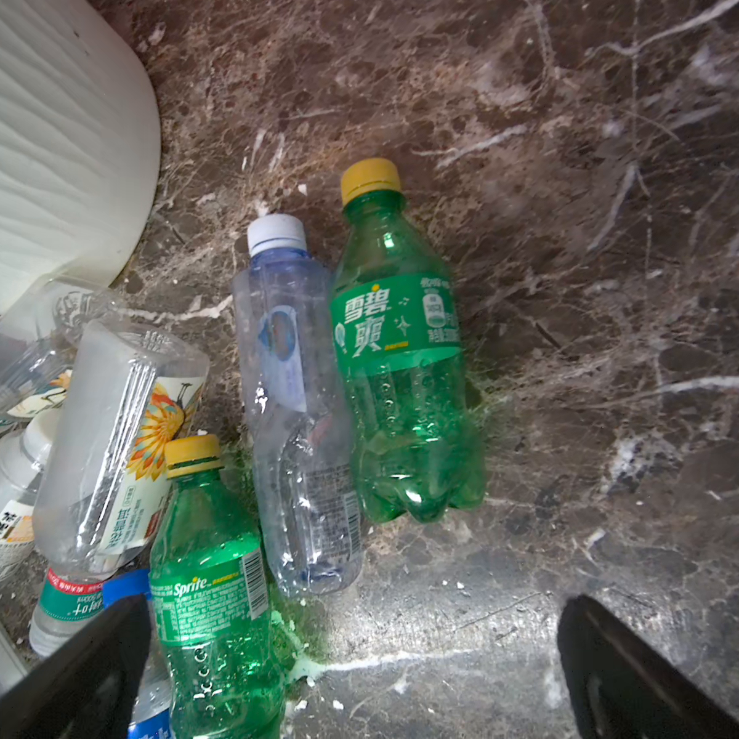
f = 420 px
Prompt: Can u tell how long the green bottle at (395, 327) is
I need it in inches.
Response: 6.2 inches

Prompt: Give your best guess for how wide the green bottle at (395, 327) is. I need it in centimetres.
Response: 5.5 centimetres

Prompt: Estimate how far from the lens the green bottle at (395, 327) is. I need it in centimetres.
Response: 17.6 centimetres

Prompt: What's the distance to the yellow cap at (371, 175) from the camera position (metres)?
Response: 0.200 metres

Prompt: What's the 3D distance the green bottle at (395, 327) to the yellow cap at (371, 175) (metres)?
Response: 0.076 metres

